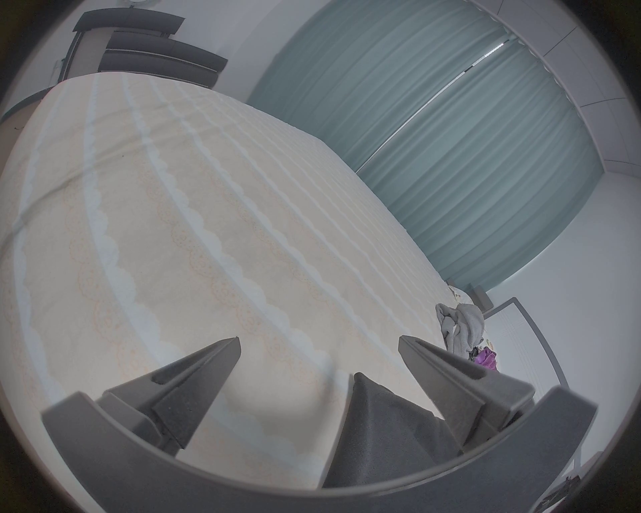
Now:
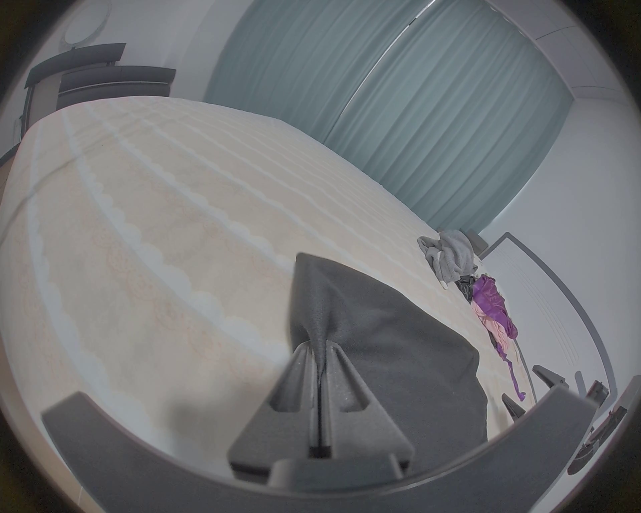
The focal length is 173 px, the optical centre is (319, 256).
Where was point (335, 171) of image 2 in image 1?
[372, 218]
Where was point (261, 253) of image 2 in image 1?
[323, 374]
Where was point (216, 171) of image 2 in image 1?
[268, 234]
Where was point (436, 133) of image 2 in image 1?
[468, 186]
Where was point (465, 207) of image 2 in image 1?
[479, 263]
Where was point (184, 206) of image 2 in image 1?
[237, 308]
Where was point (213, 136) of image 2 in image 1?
[262, 165]
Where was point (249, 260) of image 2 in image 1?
[313, 386]
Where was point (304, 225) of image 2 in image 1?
[356, 319]
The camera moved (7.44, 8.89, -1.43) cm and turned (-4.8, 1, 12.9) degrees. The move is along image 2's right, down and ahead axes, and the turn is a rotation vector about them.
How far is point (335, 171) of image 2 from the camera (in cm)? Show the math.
Match in image 1: (372, 218)
Lens distortion: too large to triangulate
Depth by eye ≈ 57.4 cm
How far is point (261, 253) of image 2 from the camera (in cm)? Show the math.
Match in image 1: (323, 374)
Lens distortion: too large to triangulate
Depth by eye ≈ 15.2 cm
